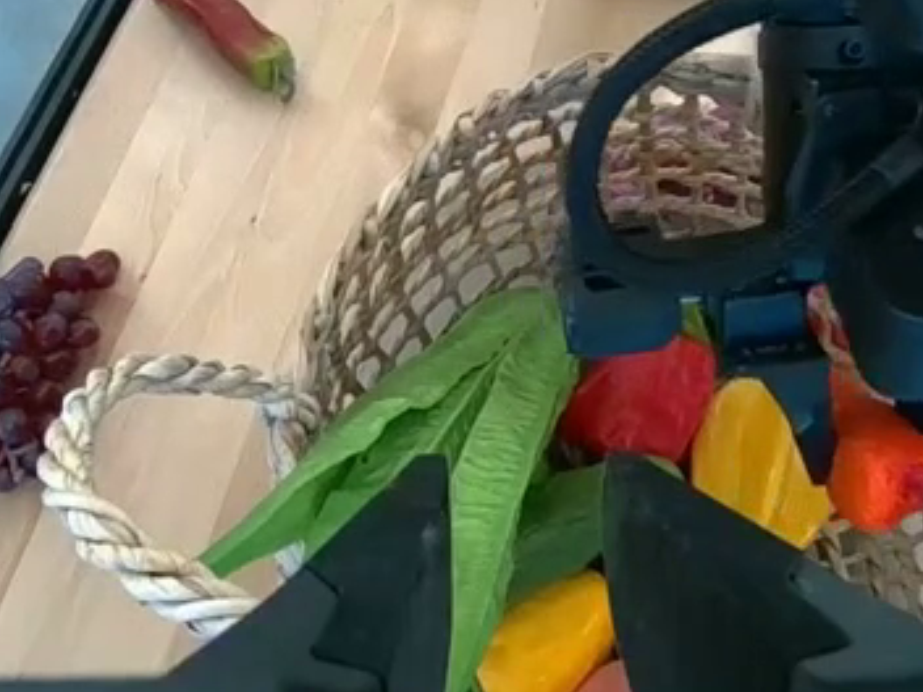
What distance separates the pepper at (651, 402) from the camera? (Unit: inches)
15.2 in.
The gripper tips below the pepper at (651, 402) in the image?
Yes.
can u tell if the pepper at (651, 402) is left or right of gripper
Right.
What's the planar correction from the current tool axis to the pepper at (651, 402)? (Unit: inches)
3.5 in right, then 3.9 in down.
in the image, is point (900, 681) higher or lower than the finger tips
Lower.
